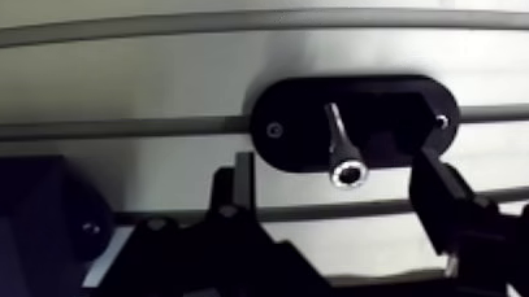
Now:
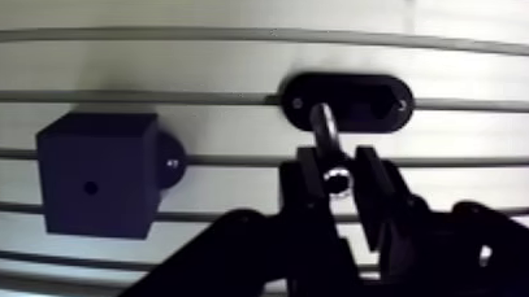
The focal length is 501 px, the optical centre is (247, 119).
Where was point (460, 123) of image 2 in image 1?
[522, 139]
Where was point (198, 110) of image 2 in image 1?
[124, 146]
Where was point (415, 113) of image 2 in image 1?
[461, 129]
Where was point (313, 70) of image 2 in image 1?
[299, 74]
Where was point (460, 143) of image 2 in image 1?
[521, 166]
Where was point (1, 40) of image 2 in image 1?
out of view
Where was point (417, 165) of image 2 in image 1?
hidden
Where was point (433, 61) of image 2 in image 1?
[484, 49]
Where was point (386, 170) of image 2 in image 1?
on the gripper
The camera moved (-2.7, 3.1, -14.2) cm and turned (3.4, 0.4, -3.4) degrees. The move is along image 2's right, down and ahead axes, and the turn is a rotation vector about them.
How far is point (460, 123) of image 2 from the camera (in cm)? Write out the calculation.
Same point in image 1: (522, 139)
Lens distortion: too large to triangulate
Depth by eye ≈ 39.3 cm
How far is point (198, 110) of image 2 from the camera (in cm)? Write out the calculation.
Same point in image 1: (124, 146)
Lens distortion: small
With the camera's turn undone = (124, 146) rotated by (-3.4, -0.4, 3.4) degrees = (117, 168)
Parallax in x = 117 - 198 = -81 px
Pixels from centre = 117 - 247 = -130 px
Depth = (focal length · move right - pixels from centre · move ahead) / parallax = (501 · (-2.7) - (-130) · (-14.2)) / (-81) = (-1352.7 - 1846) / (-81) = -3198.7 / (-81) = 39.5 cm
